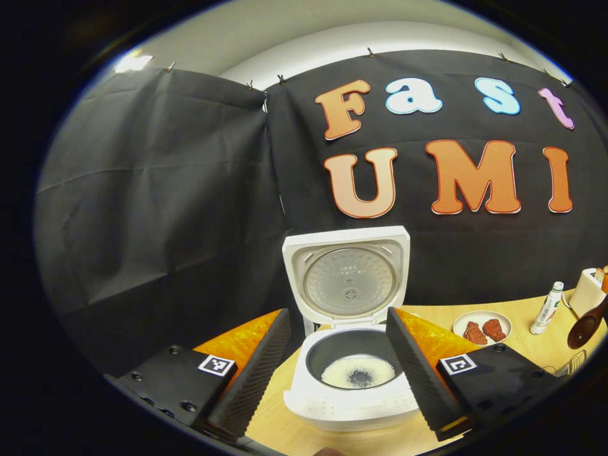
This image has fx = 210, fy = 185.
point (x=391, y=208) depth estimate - 29 in
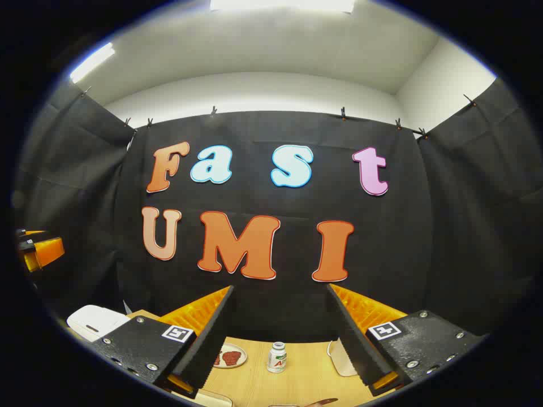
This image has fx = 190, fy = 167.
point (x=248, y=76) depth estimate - 64 in
